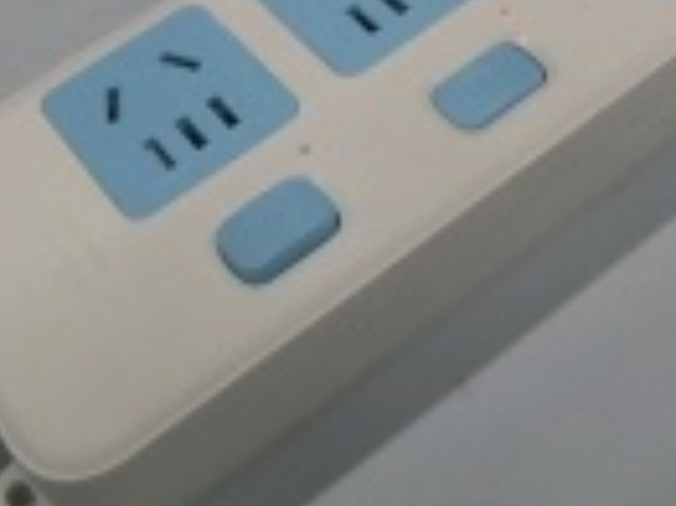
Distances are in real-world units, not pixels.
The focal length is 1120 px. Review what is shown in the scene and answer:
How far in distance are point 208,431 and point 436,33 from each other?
0.245 feet

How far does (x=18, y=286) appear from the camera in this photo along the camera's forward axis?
171mm

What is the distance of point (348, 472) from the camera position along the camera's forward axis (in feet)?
0.591

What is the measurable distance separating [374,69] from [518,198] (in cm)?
3.2

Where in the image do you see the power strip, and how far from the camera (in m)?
[358,116], 0.179 m

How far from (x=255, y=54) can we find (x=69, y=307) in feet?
0.174

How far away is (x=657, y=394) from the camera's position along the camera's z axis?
7.09 inches

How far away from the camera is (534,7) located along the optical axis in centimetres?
18.6

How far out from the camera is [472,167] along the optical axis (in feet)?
0.563

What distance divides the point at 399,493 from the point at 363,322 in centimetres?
2.8

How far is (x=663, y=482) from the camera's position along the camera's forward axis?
173mm

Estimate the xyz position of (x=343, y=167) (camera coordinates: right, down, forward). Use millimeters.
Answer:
(1, -13, 174)

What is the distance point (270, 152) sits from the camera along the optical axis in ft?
0.581

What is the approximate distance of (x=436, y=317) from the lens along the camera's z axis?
0.620 ft

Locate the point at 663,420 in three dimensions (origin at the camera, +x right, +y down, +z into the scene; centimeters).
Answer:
(5.1, 2.6, 17.8)
